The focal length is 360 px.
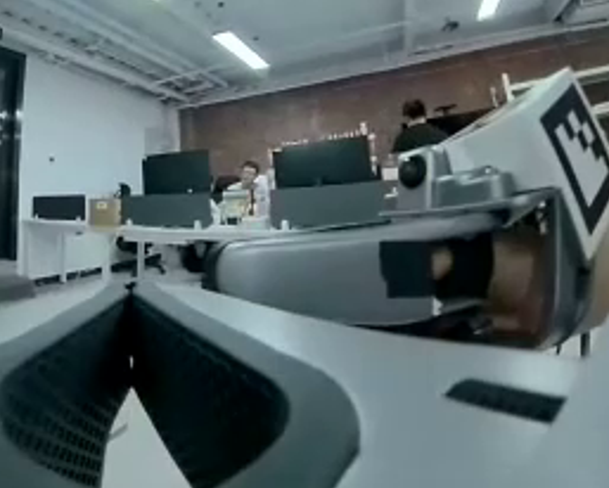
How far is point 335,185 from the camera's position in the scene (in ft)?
7.061

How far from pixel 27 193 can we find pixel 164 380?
3.517m

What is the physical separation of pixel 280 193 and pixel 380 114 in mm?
2699

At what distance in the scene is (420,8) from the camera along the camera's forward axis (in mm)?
3426

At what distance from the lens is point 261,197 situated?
243.1cm

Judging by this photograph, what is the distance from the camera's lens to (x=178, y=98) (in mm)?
4162

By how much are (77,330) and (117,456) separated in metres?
0.401

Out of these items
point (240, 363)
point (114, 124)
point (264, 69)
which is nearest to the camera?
point (240, 363)

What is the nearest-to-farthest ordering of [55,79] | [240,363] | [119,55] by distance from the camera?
[240,363], [55,79], [119,55]

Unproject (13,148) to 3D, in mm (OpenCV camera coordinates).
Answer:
(-2574, -745, 2420)

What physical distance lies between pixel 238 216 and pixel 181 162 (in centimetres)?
56.6

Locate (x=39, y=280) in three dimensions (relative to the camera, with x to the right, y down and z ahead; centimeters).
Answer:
(-238.9, 51.5, 283.6)

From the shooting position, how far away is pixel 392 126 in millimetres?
4398

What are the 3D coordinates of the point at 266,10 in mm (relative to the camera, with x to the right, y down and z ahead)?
(-196, -2163, 2995)

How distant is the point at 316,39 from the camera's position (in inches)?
149.33

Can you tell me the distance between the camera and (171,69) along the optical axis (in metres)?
3.643

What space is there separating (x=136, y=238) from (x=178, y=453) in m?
2.502

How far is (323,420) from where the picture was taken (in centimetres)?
6.6

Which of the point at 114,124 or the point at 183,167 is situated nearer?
the point at 183,167

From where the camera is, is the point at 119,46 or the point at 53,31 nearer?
the point at 53,31

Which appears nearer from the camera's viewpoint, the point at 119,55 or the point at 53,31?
the point at 53,31

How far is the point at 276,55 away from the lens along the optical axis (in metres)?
3.921

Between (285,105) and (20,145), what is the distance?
325.4 centimetres
